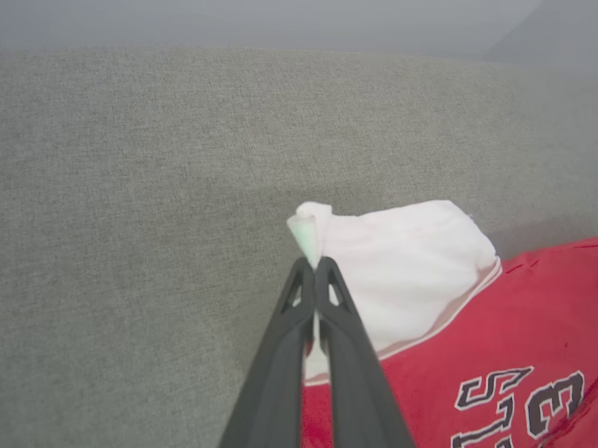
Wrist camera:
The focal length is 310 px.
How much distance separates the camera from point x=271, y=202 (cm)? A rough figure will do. 22 centimeters
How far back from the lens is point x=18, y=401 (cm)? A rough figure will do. 17 centimeters
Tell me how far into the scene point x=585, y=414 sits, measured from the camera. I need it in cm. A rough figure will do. 26 centimeters
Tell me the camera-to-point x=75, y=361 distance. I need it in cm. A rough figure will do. 18 centimeters
